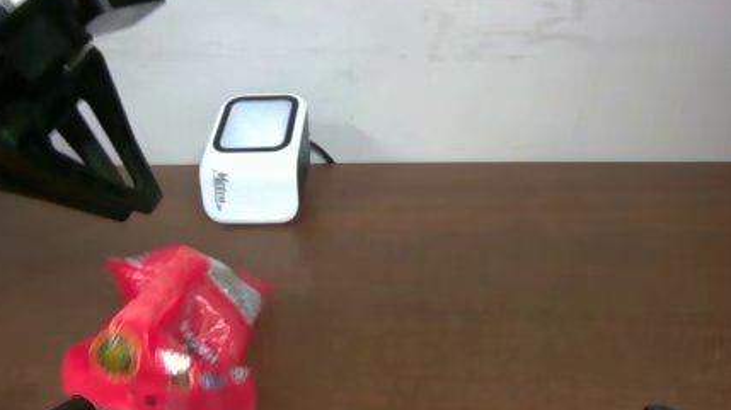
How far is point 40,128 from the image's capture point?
0.228m

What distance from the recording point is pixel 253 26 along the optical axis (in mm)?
582

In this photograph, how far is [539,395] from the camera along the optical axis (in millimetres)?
312

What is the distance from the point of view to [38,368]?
0.356m

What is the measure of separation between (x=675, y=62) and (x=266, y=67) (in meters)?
0.420

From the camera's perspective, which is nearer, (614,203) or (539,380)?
(539,380)

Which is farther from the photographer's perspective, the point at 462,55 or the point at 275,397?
the point at 462,55

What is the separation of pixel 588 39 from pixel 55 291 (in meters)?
0.538

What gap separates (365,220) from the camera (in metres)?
0.511

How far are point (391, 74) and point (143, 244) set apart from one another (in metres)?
0.301

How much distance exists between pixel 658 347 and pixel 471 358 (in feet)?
0.386

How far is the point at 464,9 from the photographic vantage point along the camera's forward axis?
55.6 cm

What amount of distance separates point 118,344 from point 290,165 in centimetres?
25.0

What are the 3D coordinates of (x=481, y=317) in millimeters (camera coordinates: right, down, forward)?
(80, 77, 378)

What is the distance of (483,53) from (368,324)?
329 millimetres

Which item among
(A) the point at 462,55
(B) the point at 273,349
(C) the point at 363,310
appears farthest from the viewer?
(A) the point at 462,55

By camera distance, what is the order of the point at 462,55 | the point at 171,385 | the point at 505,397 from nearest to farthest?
the point at 171,385 → the point at 505,397 → the point at 462,55

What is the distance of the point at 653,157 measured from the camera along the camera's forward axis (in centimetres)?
60.5

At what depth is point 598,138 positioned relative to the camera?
23.67 inches

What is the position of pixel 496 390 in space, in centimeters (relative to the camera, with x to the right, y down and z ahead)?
(7.7, 10.8, 31.8)

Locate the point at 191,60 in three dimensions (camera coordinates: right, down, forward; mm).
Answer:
(-188, -157, 605)

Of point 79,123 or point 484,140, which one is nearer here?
point 79,123

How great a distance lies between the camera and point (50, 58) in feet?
0.740
